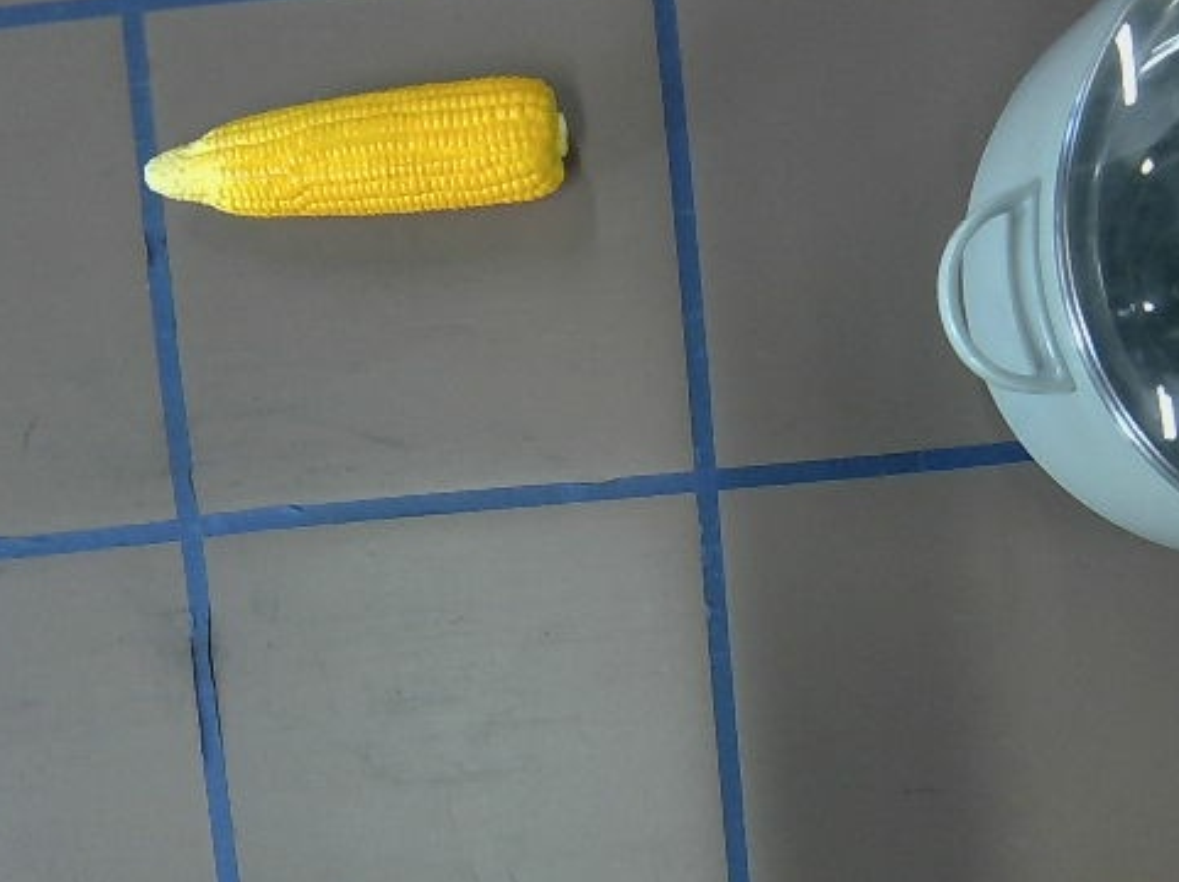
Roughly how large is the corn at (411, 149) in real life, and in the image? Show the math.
Physical span ≈ 18.3 cm
Edge pixels: (145, 179), (567, 132)
Span in pixels = √((567 - 145)² + (179 - 132)²) = 425 px
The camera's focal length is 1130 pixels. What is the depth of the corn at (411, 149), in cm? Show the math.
Distance from the camera = focal length · physical span / span in pixels = 1130 · 18.3 / 425 = 48.7 cm
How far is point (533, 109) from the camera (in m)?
0.468
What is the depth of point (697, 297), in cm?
51.1
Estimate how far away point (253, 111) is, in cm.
51.2
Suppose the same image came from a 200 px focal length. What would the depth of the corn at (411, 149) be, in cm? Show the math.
Distance from the camera = focal length · physical span / span in pixels = 200 · 18.3 / 425 = 8.6 cm
